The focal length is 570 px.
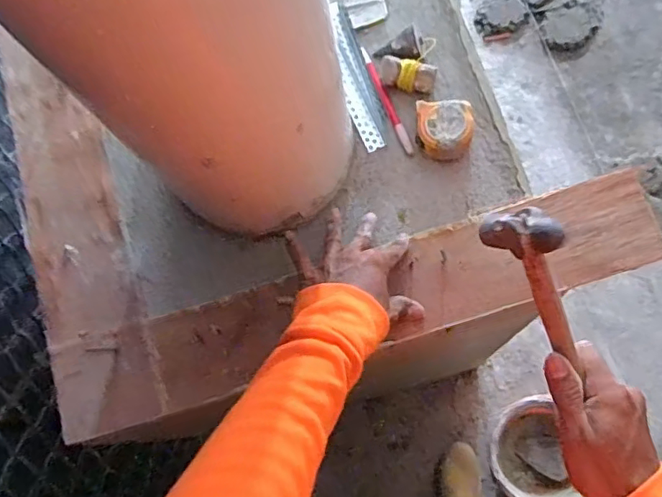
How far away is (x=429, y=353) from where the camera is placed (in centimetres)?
135.5

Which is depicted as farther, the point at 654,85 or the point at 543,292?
the point at 654,85

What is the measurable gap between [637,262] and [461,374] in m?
0.827

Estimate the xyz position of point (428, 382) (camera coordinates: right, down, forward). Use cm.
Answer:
(24.0, 32.7, 135.5)

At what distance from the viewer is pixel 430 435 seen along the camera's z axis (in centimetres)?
134.1

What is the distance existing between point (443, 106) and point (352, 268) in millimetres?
229

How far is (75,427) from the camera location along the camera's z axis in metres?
0.611

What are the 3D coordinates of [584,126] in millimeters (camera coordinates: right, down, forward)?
(685, -324, 1513)

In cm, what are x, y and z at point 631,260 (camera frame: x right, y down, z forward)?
(32.2, 1.3, 58.7)

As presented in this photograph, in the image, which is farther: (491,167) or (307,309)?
(491,167)

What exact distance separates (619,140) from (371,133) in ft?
3.554

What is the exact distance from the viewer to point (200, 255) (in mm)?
712

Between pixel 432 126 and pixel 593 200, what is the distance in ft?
0.636

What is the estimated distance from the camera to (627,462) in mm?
388

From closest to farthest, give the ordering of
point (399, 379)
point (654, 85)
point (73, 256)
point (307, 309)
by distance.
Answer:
1. point (307, 309)
2. point (73, 256)
3. point (399, 379)
4. point (654, 85)

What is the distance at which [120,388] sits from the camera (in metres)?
0.621

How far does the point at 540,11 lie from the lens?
1.594 metres

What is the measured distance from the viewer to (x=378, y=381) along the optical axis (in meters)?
1.339

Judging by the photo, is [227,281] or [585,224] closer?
[585,224]

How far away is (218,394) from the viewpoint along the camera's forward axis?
61.4cm

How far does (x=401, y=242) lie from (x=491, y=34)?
3.966ft

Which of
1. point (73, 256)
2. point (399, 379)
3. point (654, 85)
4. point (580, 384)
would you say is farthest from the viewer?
point (654, 85)

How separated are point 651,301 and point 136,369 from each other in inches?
49.46
